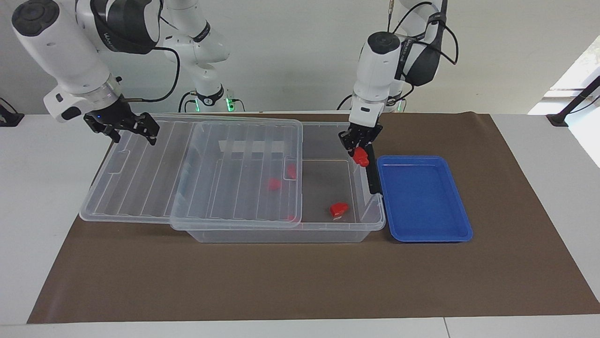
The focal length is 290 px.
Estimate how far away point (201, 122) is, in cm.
95.7
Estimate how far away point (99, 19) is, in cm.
49.8
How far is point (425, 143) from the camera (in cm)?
115.8
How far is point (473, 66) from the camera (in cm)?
182.9
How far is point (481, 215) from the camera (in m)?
0.98
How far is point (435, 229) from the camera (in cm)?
94.2
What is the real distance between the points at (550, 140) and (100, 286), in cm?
172.4
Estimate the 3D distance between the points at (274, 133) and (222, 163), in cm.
19.9
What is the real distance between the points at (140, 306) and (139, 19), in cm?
72.3
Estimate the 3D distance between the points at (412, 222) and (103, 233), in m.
1.00
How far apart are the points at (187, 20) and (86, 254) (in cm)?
81.6
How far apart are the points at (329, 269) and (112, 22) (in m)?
0.78
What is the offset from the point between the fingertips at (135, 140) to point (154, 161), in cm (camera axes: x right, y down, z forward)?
-1.8, 4.9, 13.3
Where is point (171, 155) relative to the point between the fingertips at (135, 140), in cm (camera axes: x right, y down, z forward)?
2.7, 3.1, 14.6
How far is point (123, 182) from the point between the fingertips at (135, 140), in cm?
15.7
